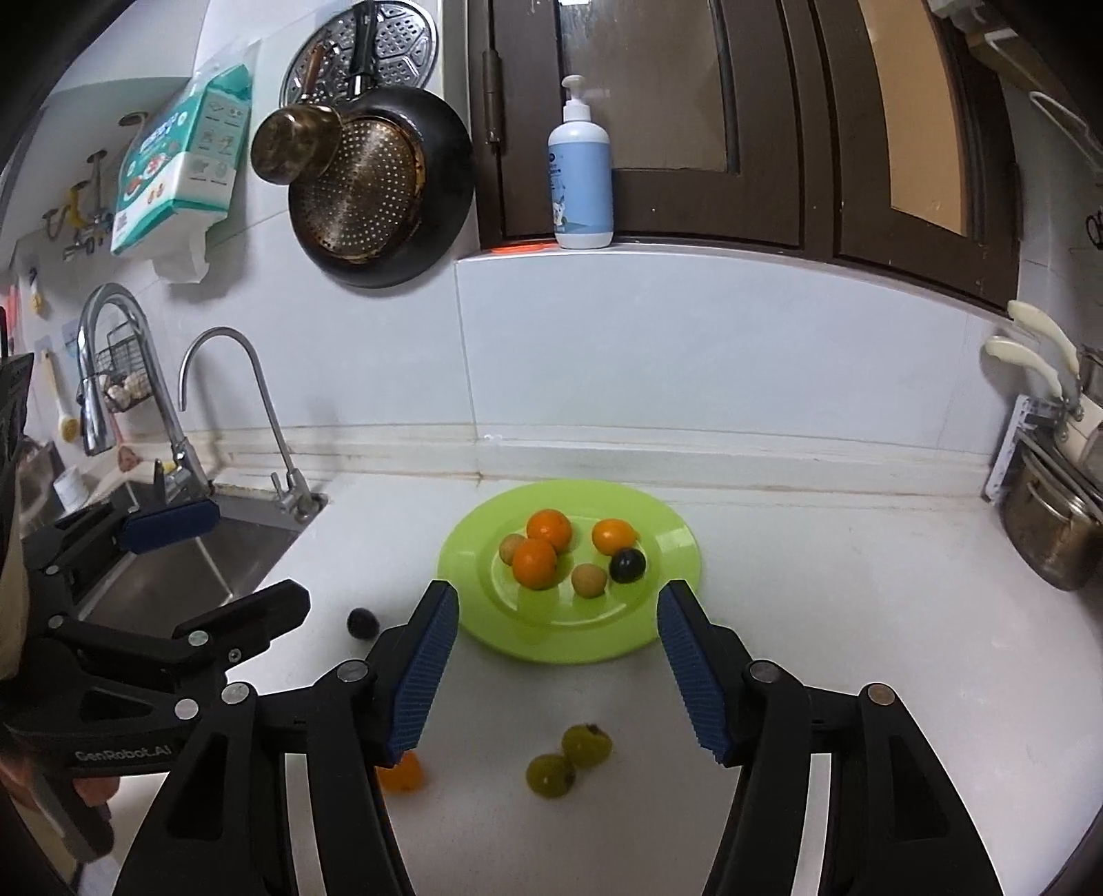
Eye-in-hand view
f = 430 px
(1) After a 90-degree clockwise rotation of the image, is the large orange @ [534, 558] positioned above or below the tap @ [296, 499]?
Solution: Below.
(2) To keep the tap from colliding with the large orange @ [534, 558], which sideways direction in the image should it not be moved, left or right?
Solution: Right.
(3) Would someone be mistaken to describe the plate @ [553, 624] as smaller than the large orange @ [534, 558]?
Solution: Yes.
